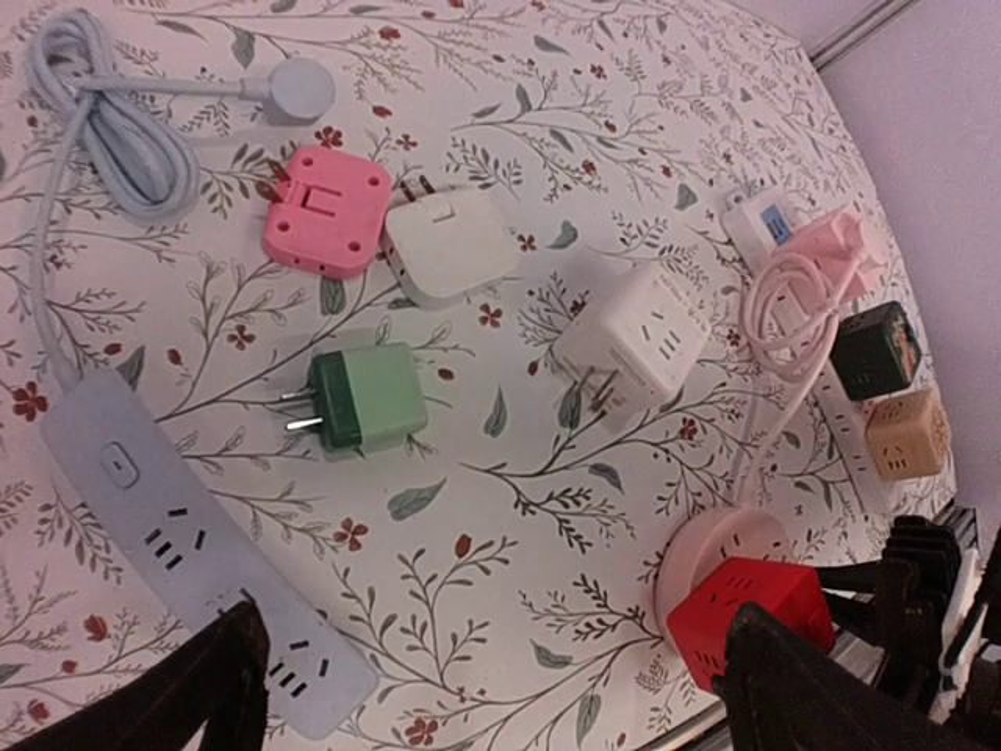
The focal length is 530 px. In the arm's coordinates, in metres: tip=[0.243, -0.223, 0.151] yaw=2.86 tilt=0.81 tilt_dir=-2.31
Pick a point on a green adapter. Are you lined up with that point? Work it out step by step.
Green adapter: at (366, 395)
Spot straight below the gripper: (356, 568)
Error right in the picture ≈ -0.004 m
Error up in the picture ≈ 0.074 m
Picture right, in the arm's axes = (cos(yaw), sin(yaw)) = (cos(2.86), sin(2.86)) = (-0.961, 0.278)
Picture up, in the arm's axes = (-sin(yaw), cos(yaw)) = (-0.278, -0.961)
Move = error right * picture right + error up * picture up = -0.004 * (-0.961, 0.278) + 0.074 * (-0.278, -0.961) = (-0.017, -0.072) m
Target = tip + move = (0.243, -0.223) + (-0.017, -0.072) = (0.226, -0.295) m
Distance to move = sqrt((-0.017)^2 + (-0.072)^2) = 0.074 m
Lined up (within 0.02 m)? 0.074 >= 0.02, so no
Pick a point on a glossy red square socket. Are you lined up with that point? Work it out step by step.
Glossy red square socket: at (324, 226)
Spot straight below the gripper: (356, 568)
Error right in the picture ≈ -0.029 m
Error up in the picture ≈ 0.156 m
Picture right, in the arm's axes = (cos(yaw), sin(yaw)) = (cos(2.86), sin(2.86)) = (-0.961, 0.278)
Picture up, in the arm's axes = (-sin(yaw), cos(yaw)) = (-0.278, -0.961)
Move = error right * picture right + error up * picture up = -0.029 * (-0.961, 0.278) + 0.156 * (-0.278, -0.961) = (-0.015, -0.158) m
Target = tip + move = (0.243, -0.223) + (-0.015, -0.158) = (0.228, -0.381) m
Distance to move = sqrt((-0.015)^2 + (-0.158)^2) = 0.159 m
Lined up (within 0.02 m)? 0.159 >= 0.02, so no
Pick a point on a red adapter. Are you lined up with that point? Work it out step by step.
Red adapter: at (787, 590)
Spot straight below the gripper: (356, 568)
Error right in the picture ≈ 0.179 m
Error up in the picture ≈ -0.018 m
Picture right, in the arm's axes = (cos(yaw), sin(yaw)) = (cos(2.86), sin(2.86)) = (-0.961, 0.278)
Picture up, in the arm's axes = (-sin(yaw), cos(yaw)) = (-0.278, -0.961)
Move = error right * picture right + error up * picture up = 0.179 * (-0.961, 0.278) + (-0.018) * (-0.278, -0.961) = (-0.167, 0.067) m
Target = tip + move = (0.243, -0.223) + (-0.167, 0.067) = (0.076, -0.156) m
Distance to move = sqrt((-0.167)^2 + 0.067^2) = 0.180 m
Lined up (within 0.02 m)? 0.180 >= 0.02, so no
